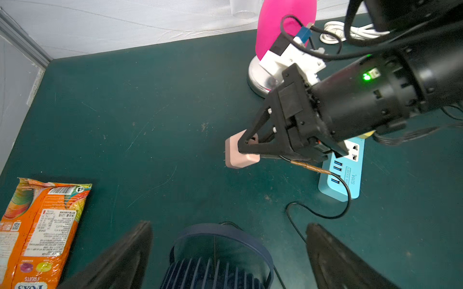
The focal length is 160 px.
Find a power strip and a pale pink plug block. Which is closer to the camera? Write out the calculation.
Power strip: pixel (346, 166), depth ≈ 27.0 cm
Pale pink plug block: pixel (237, 160), depth ≈ 20.8 cm
Depths: 20.8 < 27.0
Closer: pale pink plug block
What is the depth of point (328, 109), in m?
0.15
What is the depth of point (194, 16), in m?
0.46
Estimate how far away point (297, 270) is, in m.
0.24
